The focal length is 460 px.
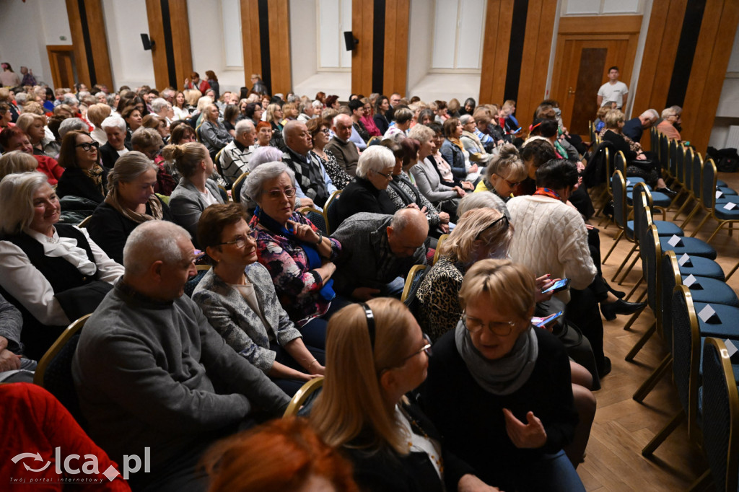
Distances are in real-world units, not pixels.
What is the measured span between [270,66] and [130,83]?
6153 millimetres

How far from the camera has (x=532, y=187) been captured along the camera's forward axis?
3.65 m

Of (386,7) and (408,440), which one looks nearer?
(408,440)

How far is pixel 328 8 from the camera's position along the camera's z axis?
1252 centimetres

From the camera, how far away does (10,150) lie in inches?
158

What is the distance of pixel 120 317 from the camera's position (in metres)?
1.42

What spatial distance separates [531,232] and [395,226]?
2.81ft

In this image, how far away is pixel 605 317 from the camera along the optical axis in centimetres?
357

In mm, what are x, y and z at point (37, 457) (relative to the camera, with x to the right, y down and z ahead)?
(-874, 558, 1212)

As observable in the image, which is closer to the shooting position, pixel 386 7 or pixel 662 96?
pixel 662 96

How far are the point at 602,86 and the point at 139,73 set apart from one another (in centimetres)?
1467

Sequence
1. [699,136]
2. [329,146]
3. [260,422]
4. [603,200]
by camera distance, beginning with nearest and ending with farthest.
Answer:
1. [260,422]
2. [329,146]
3. [603,200]
4. [699,136]

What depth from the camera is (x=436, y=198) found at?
4.33 m

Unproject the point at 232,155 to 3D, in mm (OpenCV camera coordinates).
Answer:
(-1418, -934, 4742)

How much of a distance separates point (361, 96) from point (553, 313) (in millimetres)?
8546

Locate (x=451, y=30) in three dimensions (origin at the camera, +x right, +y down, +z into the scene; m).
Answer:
(2.05, -5.39, 11.51)

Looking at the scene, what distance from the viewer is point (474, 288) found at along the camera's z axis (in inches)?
59.8

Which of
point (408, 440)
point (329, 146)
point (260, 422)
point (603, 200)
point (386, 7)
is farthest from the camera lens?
point (386, 7)

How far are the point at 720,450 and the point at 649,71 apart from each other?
10.1 meters

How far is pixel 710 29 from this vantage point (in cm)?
877

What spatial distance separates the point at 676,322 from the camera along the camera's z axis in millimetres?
2096

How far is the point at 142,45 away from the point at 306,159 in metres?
15.2
